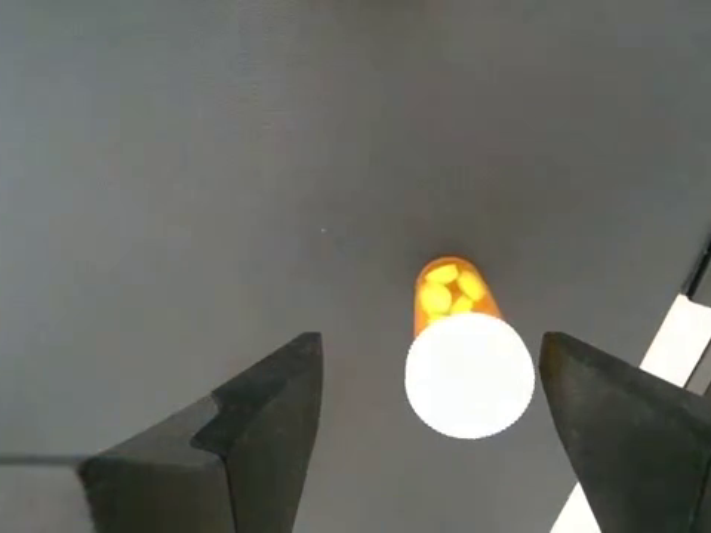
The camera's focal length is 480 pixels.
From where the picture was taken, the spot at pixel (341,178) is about 14.6 cm away.
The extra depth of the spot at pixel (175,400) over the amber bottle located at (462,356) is 8.1 cm.
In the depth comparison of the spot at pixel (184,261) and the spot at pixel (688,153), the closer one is the spot at pixel (688,153).
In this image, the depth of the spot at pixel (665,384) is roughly 7.3 cm.
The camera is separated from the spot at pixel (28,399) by 17.9 cm.
